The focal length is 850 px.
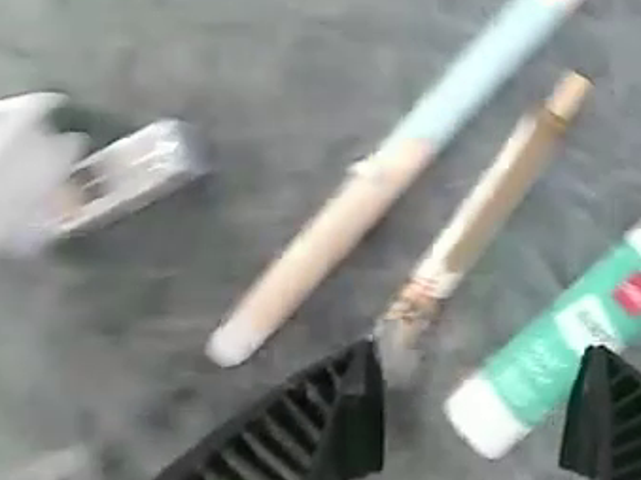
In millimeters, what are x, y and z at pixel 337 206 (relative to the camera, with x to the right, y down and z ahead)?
(5, -9, 233)

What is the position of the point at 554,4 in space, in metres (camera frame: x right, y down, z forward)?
(0.061, -0.062, 0.217)

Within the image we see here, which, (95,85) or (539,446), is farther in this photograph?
(95,85)

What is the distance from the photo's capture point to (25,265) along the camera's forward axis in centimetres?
28.2

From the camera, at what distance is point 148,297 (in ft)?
0.866

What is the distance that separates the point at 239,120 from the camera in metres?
0.258

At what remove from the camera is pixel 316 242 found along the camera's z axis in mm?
234

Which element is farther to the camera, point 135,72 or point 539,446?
point 135,72

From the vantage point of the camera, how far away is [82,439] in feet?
0.882

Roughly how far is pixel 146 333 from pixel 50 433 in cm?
4.4

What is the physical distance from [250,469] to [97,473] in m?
0.176

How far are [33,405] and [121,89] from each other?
0.100 metres

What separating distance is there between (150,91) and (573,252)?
0.138m

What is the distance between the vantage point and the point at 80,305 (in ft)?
0.896

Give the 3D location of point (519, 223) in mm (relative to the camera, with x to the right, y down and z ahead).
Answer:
(52, -4, 221)

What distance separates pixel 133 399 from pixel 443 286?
101 mm

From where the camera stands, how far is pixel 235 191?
10.06 inches

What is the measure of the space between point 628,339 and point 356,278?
0.254 feet

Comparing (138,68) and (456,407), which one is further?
(138,68)

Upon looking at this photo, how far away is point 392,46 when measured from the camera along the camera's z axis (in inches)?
9.49

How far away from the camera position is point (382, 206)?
23.1cm
